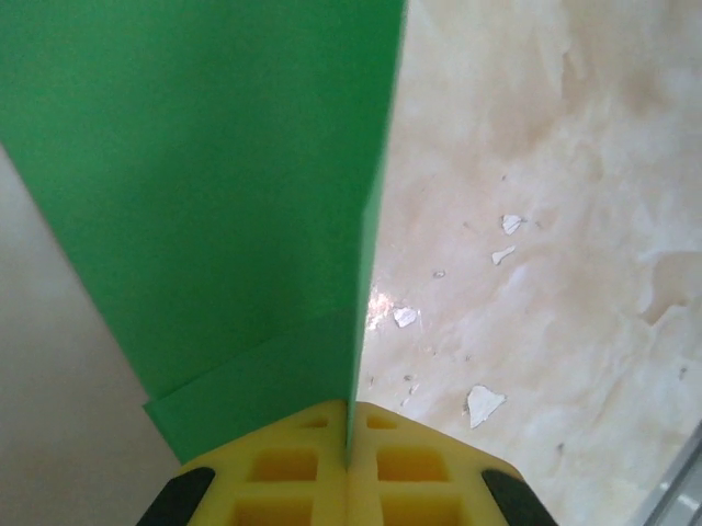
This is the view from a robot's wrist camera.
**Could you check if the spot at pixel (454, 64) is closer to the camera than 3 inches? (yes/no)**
no

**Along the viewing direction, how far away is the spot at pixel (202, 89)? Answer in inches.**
about 4 inches

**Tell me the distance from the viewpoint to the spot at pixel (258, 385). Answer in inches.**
about 4 inches

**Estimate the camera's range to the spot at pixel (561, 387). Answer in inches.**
about 6 inches

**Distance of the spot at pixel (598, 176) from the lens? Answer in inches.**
about 6 inches

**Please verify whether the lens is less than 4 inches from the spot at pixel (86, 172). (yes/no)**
yes

